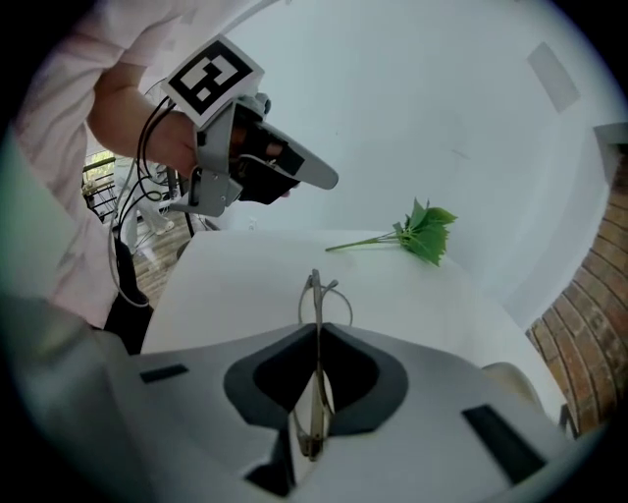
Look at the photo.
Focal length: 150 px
(1) How far do you reckon the surface at column 312, row 221 is from the surface at column 401, row 292?
Solution: ~61.9 centimetres.
(2) How far do you reckon the surface at column 313, row 193 is from the surface at column 253, row 288?
Solution: ~61.8 centimetres.
(3) How far do you reckon the surface at column 355, row 123 is from the surface at column 288, row 322?
Solution: ~68.2 centimetres.
(4) The surface at column 287, row 116 — depth?
Solution: ~58.5 centimetres.
(5) does the surface at column 401, row 292 exceed 10 centimetres in distance from the camera
(Y/N)
Solution: Y.
